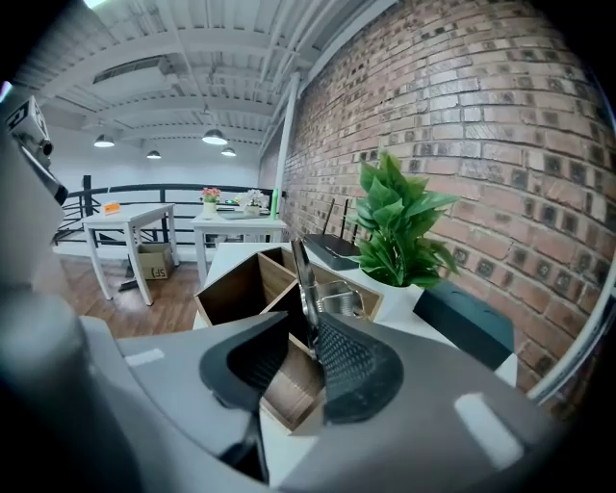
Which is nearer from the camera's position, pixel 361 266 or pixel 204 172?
pixel 361 266

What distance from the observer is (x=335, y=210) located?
853 mm

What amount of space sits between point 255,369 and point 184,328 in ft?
3.84

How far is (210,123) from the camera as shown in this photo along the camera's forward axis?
9.830 feet

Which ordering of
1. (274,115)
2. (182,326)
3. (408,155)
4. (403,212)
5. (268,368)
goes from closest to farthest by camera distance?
(268,368) → (403,212) → (408,155) → (182,326) → (274,115)

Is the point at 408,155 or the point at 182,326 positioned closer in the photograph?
the point at 408,155

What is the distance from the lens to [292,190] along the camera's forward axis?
62.98 inches

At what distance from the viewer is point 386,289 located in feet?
0.72

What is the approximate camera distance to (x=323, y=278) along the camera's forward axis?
0.21m

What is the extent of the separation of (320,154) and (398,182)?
1.01 meters

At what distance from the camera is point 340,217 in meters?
0.81

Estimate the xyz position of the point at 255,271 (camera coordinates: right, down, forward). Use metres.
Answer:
(-0.084, 0.046, 0.233)

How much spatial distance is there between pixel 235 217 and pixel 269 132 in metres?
3.23

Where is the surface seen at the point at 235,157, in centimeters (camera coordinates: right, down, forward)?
(-214.8, -262.9, 379.5)

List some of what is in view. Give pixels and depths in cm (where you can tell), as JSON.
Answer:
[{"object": "wooden container", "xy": [231, 290], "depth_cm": 20.8}, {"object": "small metal implement", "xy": [307, 290]}]

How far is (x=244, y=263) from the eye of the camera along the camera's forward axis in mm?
218

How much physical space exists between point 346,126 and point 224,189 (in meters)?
1.48

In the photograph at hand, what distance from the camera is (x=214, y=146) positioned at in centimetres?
344.6
